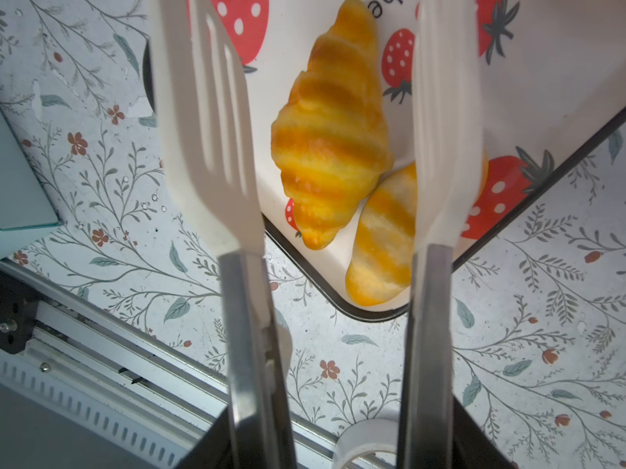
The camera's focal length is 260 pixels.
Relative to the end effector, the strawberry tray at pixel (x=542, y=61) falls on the right.
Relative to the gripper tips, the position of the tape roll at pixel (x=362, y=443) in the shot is lower.
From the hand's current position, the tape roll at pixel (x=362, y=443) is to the right.
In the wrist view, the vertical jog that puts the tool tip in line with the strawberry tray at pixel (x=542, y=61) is 10 cm up.
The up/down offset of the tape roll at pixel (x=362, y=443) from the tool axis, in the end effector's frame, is 16 cm down.
